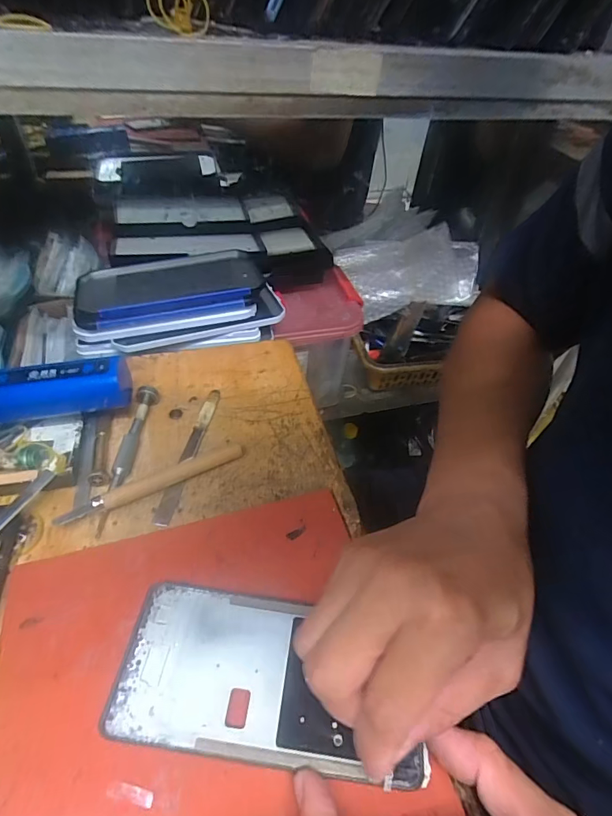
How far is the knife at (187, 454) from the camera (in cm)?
32.7
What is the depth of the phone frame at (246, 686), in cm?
22.2
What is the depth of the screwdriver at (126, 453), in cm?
31.3
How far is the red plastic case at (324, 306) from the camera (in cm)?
53.1
